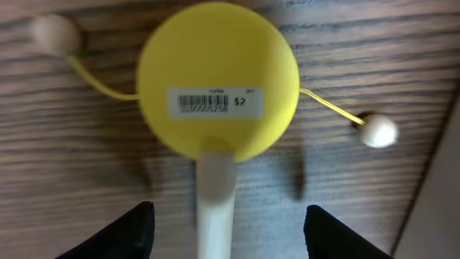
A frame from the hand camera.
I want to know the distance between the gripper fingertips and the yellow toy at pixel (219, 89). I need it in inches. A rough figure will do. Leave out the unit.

2

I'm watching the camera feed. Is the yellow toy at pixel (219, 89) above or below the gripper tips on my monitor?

above

